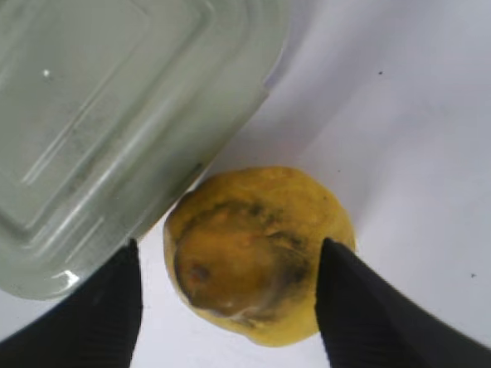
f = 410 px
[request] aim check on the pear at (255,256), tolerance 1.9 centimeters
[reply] Yes
